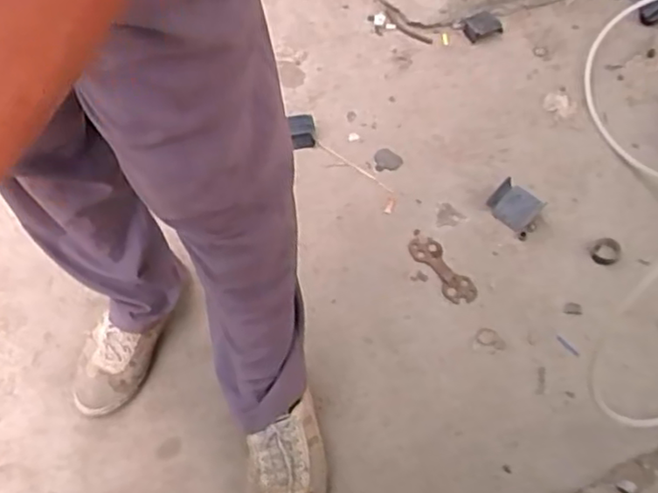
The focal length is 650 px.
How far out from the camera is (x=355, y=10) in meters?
1.425

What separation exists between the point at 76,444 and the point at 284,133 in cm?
58.4

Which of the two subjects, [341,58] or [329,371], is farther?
[341,58]

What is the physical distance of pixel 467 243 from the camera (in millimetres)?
1108

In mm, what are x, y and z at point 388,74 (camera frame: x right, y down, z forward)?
(119, -343, 1309)

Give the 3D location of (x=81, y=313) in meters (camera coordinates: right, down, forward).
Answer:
(-0.393, 0.107, 1.051)

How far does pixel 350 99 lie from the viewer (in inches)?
50.85

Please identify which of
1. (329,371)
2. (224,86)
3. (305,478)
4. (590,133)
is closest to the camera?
(224,86)

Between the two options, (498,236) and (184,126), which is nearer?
(184,126)

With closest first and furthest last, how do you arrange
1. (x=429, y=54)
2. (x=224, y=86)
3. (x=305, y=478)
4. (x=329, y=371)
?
(x=224, y=86) < (x=305, y=478) < (x=329, y=371) < (x=429, y=54)

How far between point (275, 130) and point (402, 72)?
75.0 cm

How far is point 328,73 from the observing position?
4.369 ft

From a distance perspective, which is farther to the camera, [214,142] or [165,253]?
[165,253]

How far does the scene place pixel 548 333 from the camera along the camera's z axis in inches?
37.68

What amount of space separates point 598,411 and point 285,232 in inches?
20.26

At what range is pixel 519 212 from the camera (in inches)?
43.08

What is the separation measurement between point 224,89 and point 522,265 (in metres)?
0.664

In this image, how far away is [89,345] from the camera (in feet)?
3.301

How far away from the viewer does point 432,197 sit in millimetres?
1140

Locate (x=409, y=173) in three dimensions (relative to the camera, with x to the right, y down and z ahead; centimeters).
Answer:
(14.5, -13.2, 117.1)

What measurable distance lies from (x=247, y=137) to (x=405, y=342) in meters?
0.510

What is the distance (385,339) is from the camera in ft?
3.323

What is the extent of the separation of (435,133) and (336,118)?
19.2 centimetres
